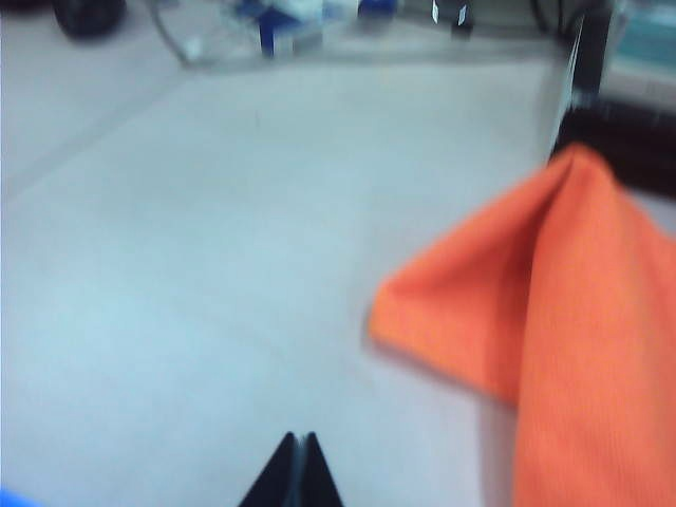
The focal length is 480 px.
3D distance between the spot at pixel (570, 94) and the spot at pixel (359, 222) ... 0.182 m.
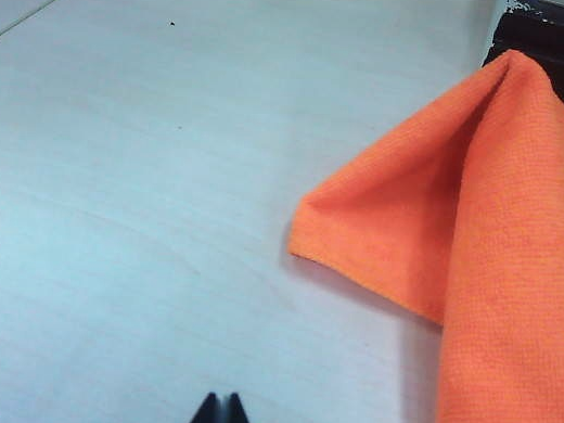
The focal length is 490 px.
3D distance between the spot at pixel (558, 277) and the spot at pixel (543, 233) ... 0.016 m.
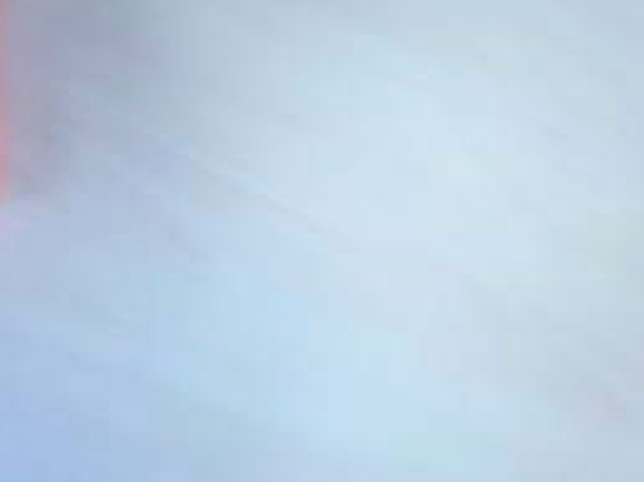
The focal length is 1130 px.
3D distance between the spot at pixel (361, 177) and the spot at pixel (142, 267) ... 0.077 m.
